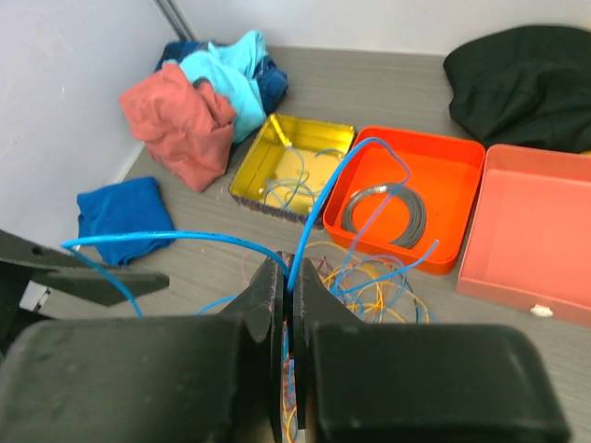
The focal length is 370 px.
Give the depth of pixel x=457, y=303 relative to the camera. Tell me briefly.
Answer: Looks like 46.9 cm.
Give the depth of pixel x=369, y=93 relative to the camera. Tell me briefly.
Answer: Looks like 66.7 cm.
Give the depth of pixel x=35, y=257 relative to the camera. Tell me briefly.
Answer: Looks like 23.2 cm.
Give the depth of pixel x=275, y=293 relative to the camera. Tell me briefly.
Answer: Looks like 10.0 cm.
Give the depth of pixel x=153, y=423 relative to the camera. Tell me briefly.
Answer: Looks like 2.9 cm.
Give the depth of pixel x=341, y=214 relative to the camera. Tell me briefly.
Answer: Looks like 56.9 cm.
